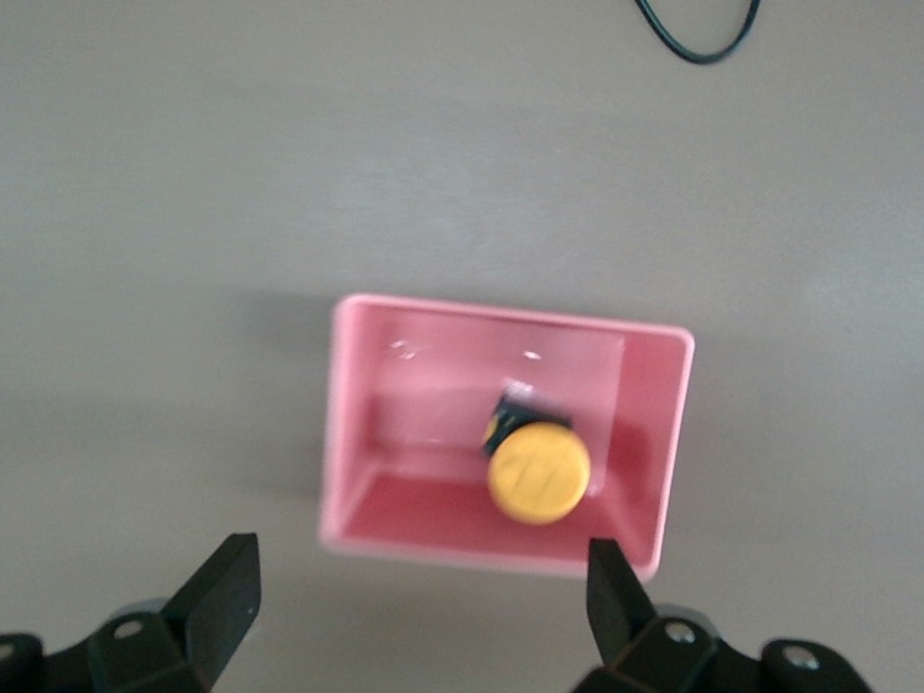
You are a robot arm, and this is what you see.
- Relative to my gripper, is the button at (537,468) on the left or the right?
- The button at (537,468) lies to the gripper's right.
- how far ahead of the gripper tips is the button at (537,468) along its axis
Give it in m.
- Along the tool axis, the button at (537,468) sits beyond the tool tip by 0.062 metres.
